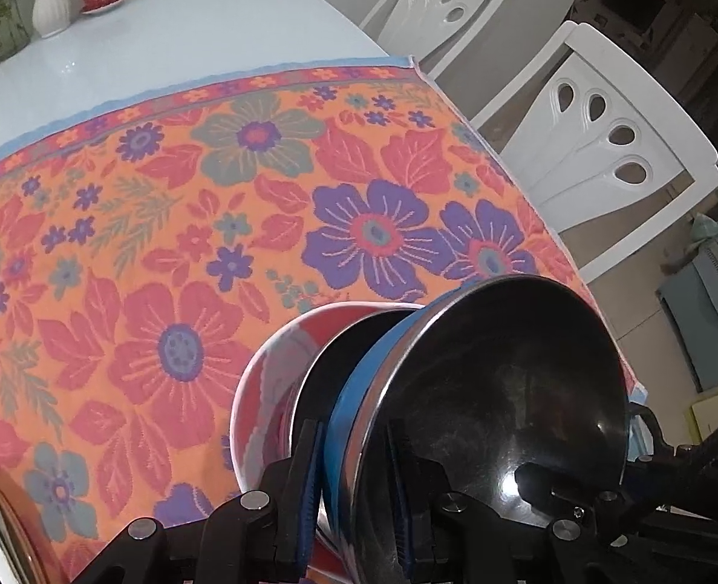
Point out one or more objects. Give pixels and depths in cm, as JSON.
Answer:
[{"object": "floral cloth", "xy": [144, 234], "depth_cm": 24.4}]

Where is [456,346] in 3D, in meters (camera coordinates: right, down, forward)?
(0.036, 0.019, 0.132)

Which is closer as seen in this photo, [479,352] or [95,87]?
[479,352]

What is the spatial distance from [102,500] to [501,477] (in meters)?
0.221

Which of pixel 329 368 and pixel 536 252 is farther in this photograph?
pixel 536 252

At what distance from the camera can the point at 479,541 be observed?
0.059m

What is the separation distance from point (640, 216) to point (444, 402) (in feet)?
1.765

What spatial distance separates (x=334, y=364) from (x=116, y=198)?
9.76 inches

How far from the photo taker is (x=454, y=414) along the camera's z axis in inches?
5.69

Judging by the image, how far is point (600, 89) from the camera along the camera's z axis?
438 mm

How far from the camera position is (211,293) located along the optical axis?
0.233 metres

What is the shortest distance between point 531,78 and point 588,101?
11.5 centimetres

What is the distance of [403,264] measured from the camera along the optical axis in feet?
0.887

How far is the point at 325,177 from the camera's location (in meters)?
0.300

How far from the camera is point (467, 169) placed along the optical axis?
0.335 metres

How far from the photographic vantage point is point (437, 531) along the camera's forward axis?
0.069 meters

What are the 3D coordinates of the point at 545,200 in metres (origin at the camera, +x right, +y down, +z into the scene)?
(0.311, -0.160, 0.558)

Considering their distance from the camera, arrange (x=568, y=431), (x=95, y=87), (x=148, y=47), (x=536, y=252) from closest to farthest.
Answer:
(x=568, y=431) < (x=536, y=252) < (x=95, y=87) < (x=148, y=47)
